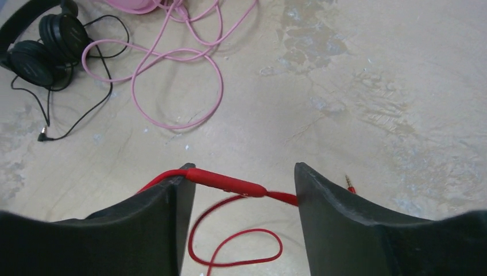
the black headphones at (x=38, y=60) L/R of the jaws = left
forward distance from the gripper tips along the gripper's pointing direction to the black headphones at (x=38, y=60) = 23.5 cm
